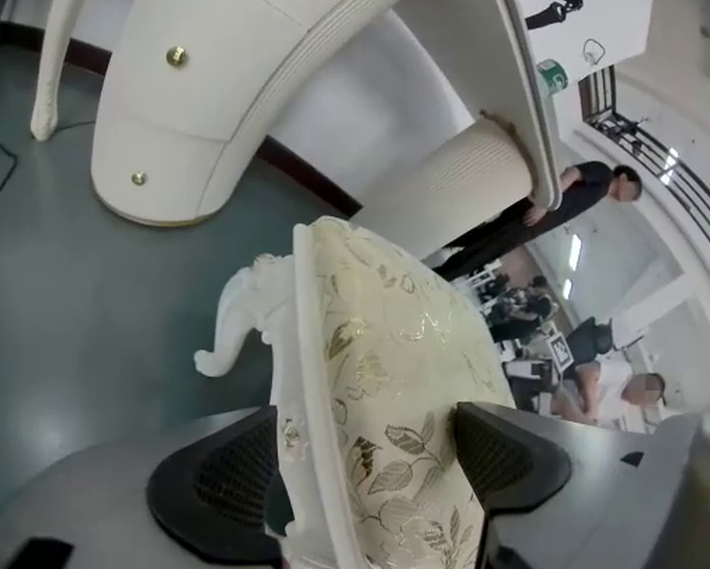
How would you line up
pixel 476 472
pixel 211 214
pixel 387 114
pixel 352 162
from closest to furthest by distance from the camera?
pixel 476 472
pixel 211 214
pixel 387 114
pixel 352 162

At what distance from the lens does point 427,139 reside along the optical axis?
0.837 meters

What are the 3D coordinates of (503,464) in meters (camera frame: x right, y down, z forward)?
(0.045, 0.055, 0.043)

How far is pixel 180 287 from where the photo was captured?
377 millimetres

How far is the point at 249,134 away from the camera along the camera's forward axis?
0.360 metres

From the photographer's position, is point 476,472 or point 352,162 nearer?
point 476,472

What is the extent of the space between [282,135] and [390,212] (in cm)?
56.6

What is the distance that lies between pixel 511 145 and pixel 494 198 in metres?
0.160

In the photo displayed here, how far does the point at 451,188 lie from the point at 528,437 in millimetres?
654

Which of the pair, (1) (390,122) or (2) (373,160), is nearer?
(1) (390,122)

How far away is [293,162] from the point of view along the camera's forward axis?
0.864 metres

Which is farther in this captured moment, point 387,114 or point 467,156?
point 387,114

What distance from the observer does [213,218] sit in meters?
0.522

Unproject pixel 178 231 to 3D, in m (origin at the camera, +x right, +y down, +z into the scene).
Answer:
(-0.416, -0.133, 0.428)

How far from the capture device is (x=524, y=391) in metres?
0.288

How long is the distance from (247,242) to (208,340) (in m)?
0.307

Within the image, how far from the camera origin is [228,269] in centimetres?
48.6

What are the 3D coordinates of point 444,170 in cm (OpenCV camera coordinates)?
(25.2, -33.5, 55.5)

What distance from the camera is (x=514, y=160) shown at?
448 mm

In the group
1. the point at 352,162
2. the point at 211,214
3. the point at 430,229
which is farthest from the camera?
the point at 352,162

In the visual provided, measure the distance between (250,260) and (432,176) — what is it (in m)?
0.569

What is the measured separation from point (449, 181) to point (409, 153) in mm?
454

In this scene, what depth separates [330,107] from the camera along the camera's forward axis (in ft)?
2.309
